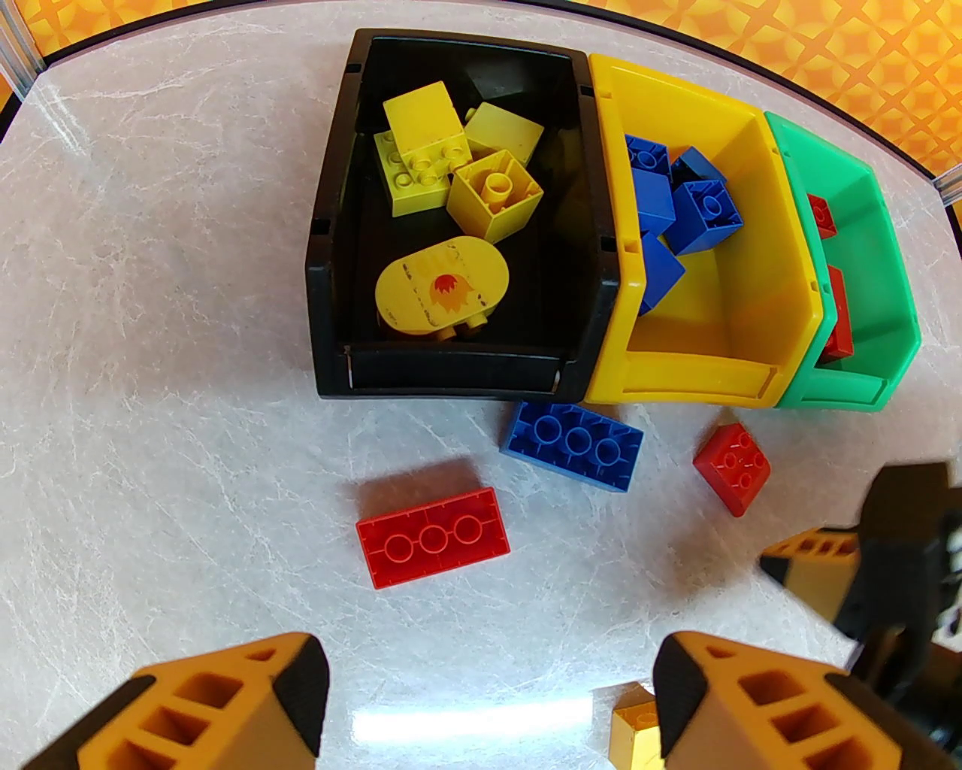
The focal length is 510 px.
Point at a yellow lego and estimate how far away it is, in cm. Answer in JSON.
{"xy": [492, 201], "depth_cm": 23.1}
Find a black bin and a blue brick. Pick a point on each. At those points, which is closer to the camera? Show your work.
Black bin: pixel (536, 349), depth ≈ 21.6 cm
Blue brick: pixel (569, 439), depth ≈ 24.3 cm
Compare the depths: 21.6 < 24.3
Closer to the camera: black bin
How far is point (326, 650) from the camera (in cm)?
22.3
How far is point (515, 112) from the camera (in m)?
0.25
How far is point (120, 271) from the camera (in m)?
0.23
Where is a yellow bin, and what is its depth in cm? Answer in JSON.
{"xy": [730, 335], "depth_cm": 27.9}
